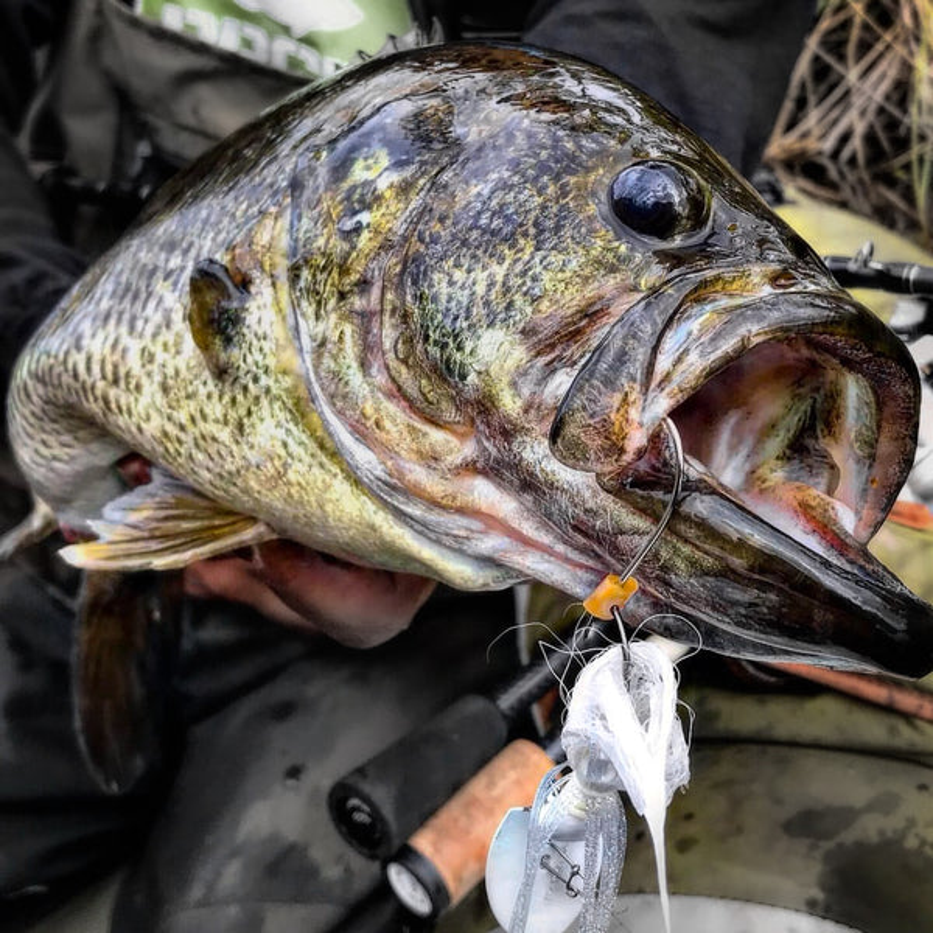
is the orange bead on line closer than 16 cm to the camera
no
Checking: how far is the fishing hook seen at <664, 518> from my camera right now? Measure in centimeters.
Around 20.9 cm.
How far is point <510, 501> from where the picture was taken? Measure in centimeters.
23.8 cm or so.
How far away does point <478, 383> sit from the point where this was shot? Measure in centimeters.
Depth: 23.2 cm.
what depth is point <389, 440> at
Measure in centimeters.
That's 24.9 cm.
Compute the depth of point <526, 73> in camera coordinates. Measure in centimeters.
Close to 25.0 cm.
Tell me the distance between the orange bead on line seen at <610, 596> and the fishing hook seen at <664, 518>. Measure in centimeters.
Around 1.9 cm.
